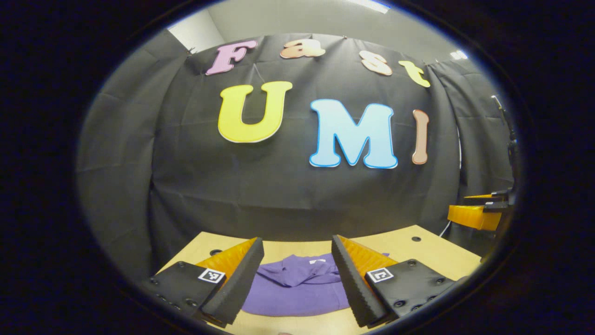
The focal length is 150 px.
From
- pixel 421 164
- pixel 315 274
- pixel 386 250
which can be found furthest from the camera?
pixel 421 164

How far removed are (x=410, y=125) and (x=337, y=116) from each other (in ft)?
1.28

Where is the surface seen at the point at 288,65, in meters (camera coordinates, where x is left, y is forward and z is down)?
(0.034, 0.483, -0.518)

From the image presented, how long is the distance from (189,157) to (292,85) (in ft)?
1.81

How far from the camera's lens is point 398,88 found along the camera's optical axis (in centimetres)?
49.2

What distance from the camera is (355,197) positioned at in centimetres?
57.9

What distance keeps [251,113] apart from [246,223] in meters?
0.52

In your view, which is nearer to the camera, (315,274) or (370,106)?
(315,274)

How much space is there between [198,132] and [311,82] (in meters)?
0.53

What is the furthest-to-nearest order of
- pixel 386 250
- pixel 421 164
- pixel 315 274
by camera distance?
pixel 421 164 > pixel 386 250 > pixel 315 274

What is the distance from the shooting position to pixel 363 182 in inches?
22.34

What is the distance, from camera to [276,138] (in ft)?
1.73

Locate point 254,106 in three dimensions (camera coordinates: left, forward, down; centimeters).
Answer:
(16.5, 51.0, -28.6)

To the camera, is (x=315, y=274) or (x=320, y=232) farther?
(x=320, y=232)

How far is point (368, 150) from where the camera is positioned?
1.782 ft

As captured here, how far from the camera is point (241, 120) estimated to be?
51.4 centimetres

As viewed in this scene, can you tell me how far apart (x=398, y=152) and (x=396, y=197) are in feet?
0.80

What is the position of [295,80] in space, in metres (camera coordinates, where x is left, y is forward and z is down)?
(0.004, 0.493, -0.418)

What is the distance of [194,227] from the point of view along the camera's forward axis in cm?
59.6

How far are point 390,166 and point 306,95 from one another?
487mm

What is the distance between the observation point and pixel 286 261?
42.2cm

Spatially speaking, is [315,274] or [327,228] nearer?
[315,274]

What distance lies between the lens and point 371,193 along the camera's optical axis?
0.58 metres
